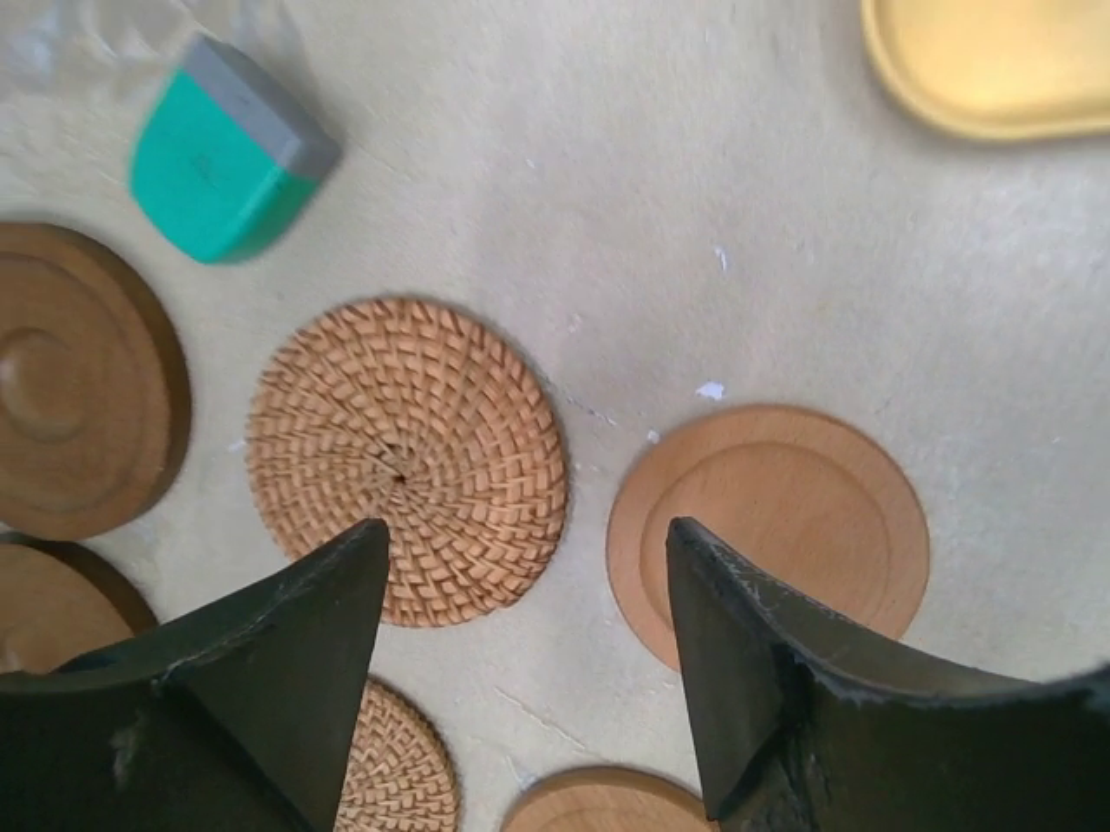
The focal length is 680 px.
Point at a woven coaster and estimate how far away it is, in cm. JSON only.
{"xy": [399, 415], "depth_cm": 20.9}
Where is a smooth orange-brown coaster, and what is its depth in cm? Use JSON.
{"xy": [788, 484], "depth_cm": 19.0}
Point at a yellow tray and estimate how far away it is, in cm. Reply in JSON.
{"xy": [999, 70], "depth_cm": 16.0}
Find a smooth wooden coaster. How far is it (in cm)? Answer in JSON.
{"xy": [592, 798], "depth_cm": 22.4}
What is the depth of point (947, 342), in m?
0.18
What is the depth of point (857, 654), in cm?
7.6
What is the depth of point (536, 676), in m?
0.23
